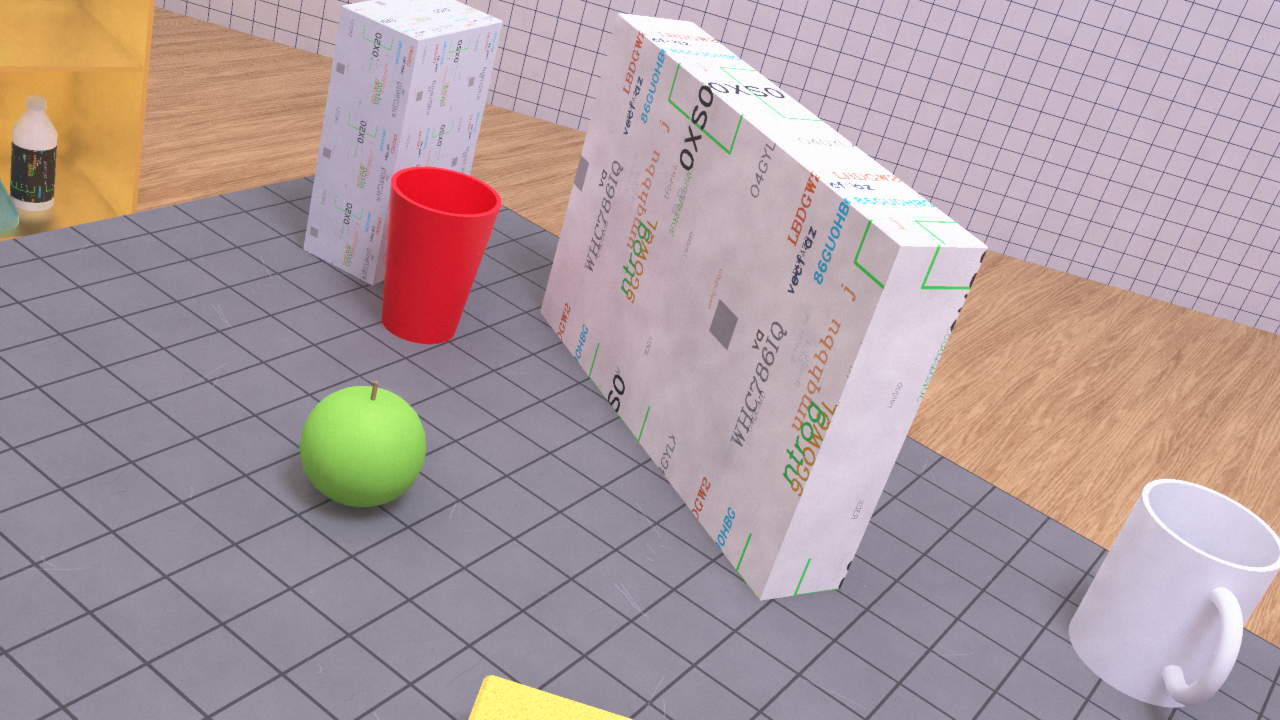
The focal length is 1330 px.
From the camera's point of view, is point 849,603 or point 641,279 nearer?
point 849,603

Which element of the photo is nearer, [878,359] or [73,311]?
[878,359]

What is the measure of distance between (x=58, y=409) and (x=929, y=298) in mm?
439

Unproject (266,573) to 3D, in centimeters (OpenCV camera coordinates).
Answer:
(-17.3, 9.9, 61.8)

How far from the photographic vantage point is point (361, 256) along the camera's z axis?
2.862 ft

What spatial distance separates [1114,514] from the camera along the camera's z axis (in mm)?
2267

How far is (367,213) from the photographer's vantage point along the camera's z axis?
2.815 ft

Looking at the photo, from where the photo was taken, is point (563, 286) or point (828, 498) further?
point (563, 286)

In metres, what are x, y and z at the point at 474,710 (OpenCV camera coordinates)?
(-0.067, 0.141, 0.537)

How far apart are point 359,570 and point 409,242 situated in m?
0.230

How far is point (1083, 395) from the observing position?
264.7 cm

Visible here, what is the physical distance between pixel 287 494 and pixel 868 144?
262.3cm

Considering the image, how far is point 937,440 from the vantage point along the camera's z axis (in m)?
2.327

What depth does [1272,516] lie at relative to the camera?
7.920ft

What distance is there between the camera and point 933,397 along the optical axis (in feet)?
8.088

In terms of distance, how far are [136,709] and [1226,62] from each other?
296.5 cm

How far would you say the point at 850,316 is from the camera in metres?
0.628
